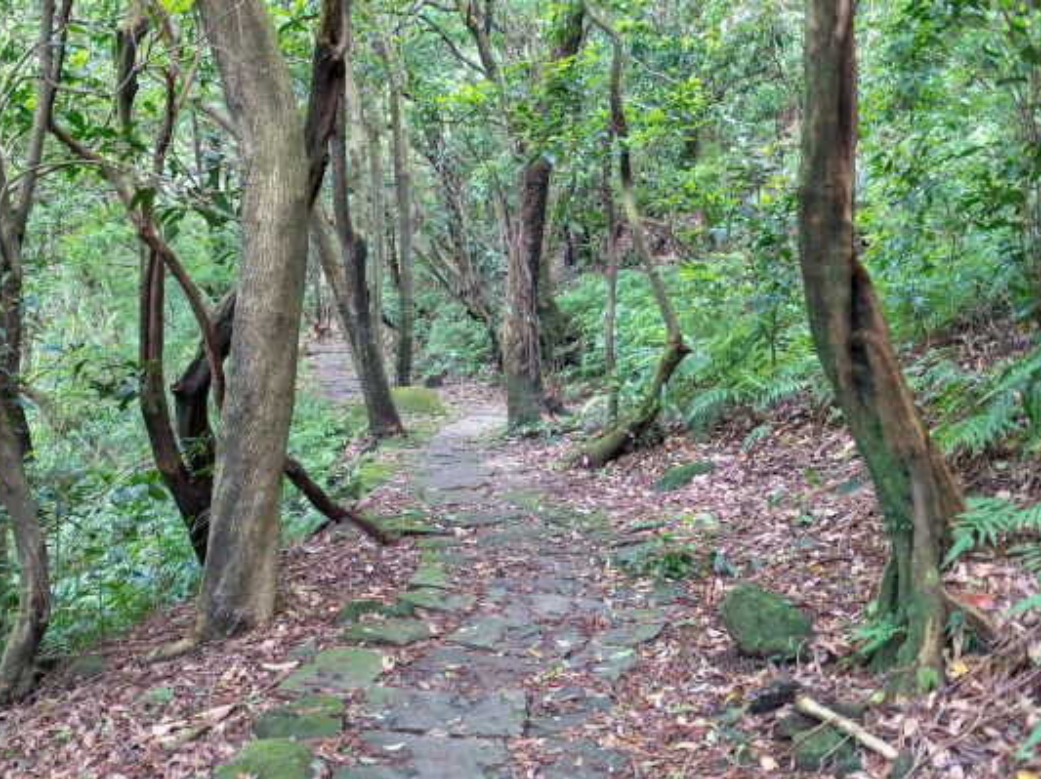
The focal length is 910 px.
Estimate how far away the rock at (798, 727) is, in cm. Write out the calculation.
Edge pixels: (776, 738), (810, 717)
True size ≈ 15.6 cm
Size in pixels = √((810 - 776)² + (738 - 717)²) = 40 px
Distance from the camera = focal length × true size / size in pixels = 910 × 15.6 / 40 = 354.9 cm
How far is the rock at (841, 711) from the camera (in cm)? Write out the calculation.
Edge pixels: (820, 702), (864, 717)
True size ≈ 17.5 cm
Size in pixels = √((864 - 820)² + (717 - 702)²) = 46 px
Distance from the camera = focal length × true size / size in pixels = 910 × 17.5 / 46 = 346.2 cm
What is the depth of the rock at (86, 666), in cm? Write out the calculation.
Edge pixels: (67, 675), (105, 660)
True size ≈ 24.8 cm
Size in pixels = √((105 - 67)² + (675 - 660)²) = 41 px
Distance from the camera = focal length × true size / size in pixels = 910 × 24.8 / 41 = 550.4 cm
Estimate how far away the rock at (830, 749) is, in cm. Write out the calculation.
Edge pixels: (791, 748), (859, 754)
True size ≈ 25.4 cm
Size in pixels = √((859 - 791)² + (754 - 748)²) = 68 px
Distance from the camera = focal length × true size / size in pixels = 910 × 25.4 / 68 = 339.9 cm
